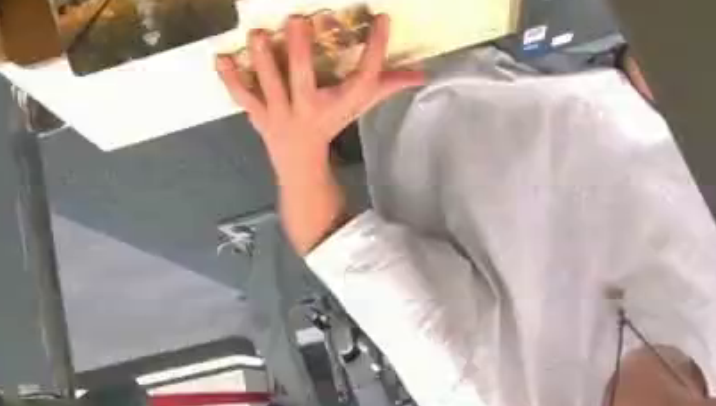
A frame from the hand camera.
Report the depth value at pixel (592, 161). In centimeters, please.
Roughly 84.5 centimeters from the viewpoint.
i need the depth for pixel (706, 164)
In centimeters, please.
The camera is 30.4 centimeters from pixel (706, 164).
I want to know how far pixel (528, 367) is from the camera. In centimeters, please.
Pixel (528, 367) sits about 79.7 centimeters away.
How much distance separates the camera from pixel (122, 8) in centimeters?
The camera is 22.2 centimeters from pixel (122, 8).
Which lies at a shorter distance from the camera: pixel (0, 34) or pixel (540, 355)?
Pixel (0, 34) is nearer the lens.
